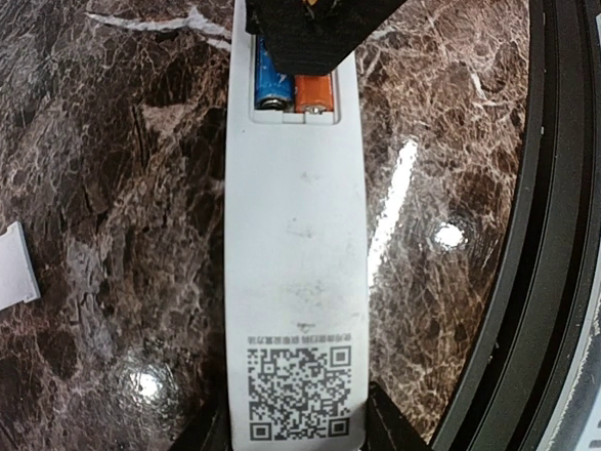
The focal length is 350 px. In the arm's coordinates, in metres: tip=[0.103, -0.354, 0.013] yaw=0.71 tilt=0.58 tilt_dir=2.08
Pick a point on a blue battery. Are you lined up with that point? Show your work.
Blue battery: at (273, 88)
Where the gripper would land: (297, 400)
Gap right in the picture: about -0.007 m
Gap up in the picture: about 0.085 m
Picture right, in the arm's axes = (cos(yaw), sin(yaw)) = (cos(0.71), sin(0.71)) = (0.758, 0.652)
Picture up, in the arm's axes = (-sin(yaw), cos(yaw)) = (-0.652, 0.758)
Move = gap right * picture right + gap up * picture up = -0.007 * (0.758, 0.652) + 0.085 * (-0.652, 0.758) = (-0.061, 0.060) m
New position = tip + move = (0.103, -0.354) + (-0.061, 0.060) = (0.042, -0.294) m
Length of the move = sqrt((-0.061)^2 + 0.060^2) = 0.086 m
Lined up (within 0.02 m)? 0.086 >= 0.02, so no
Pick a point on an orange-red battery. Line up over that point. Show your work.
Orange-red battery: at (314, 96)
Where the gripper would land: (297, 400)
Gap right in the picture: about 0.004 m
Gap up in the picture: about 0.083 m
Picture right, in the arm's axes = (cos(yaw), sin(yaw)) = (cos(0.71), sin(0.71)) = (0.758, 0.652)
Picture up, in the arm's axes = (-sin(yaw), cos(yaw)) = (-0.652, 0.758)
Move = gap right * picture right + gap up * picture up = 0.004 * (0.758, 0.652) + 0.083 * (-0.652, 0.758) = (-0.051, 0.066) m
New position = tip + move = (0.103, -0.354) + (-0.051, 0.066) = (0.052, -0.288) m
Length of the move = sqrt((-0.051)^2 + 0.066^2) = 0.083 m
Lined up before moving (within 0.02 m)? 0.083 >= 0.02, so no
